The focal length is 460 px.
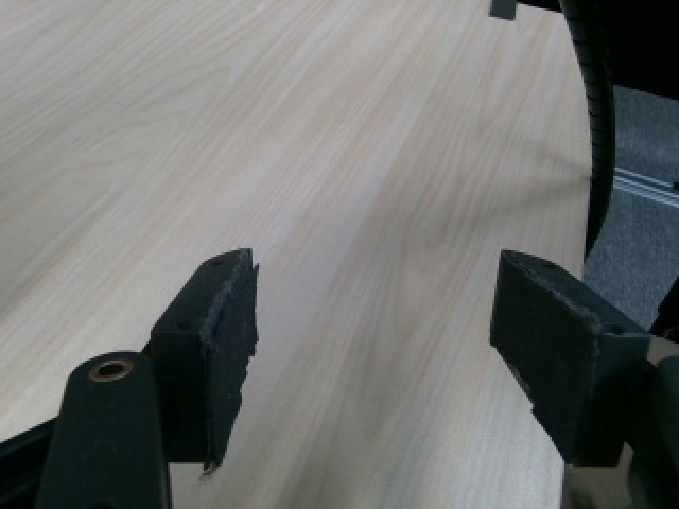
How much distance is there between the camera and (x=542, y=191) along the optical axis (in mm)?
250

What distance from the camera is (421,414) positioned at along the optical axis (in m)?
0.170

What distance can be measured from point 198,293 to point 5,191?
7.97 inches

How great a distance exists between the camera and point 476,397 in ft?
0.577

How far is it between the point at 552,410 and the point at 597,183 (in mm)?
224

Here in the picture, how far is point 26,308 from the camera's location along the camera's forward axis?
0.610ft

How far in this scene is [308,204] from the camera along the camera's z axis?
0.232 m

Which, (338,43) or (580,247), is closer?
(580,247)

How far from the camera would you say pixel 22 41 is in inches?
12.06

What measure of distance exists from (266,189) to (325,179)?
1.25 inches

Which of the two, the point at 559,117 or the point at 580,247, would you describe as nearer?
the point at 580,247

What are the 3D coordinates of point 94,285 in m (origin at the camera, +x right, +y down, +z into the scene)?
(-0.105, 0.013, 0.195)

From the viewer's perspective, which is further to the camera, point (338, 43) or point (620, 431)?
point (338, 43)

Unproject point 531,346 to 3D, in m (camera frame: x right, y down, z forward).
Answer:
(0.037, 0.018, 0.089)

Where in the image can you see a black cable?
[599, 117]

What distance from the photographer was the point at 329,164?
252mm

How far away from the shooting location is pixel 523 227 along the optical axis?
0.762 ft

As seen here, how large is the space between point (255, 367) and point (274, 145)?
0.133 metres
